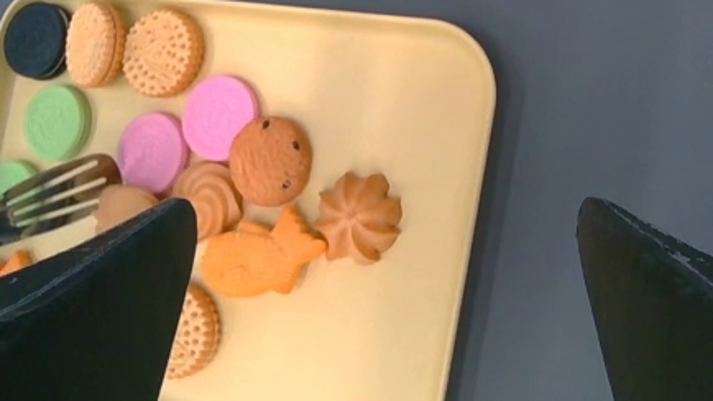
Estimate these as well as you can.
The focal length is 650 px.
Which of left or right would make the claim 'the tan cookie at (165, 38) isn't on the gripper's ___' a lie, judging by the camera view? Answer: Left
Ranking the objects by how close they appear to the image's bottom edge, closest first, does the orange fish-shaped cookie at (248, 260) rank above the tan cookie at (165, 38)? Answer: Yes
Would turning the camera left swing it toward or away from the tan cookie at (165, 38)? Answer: Toward
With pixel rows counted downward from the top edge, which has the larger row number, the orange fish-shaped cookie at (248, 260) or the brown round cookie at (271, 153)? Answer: The orange fish-shaped cookie
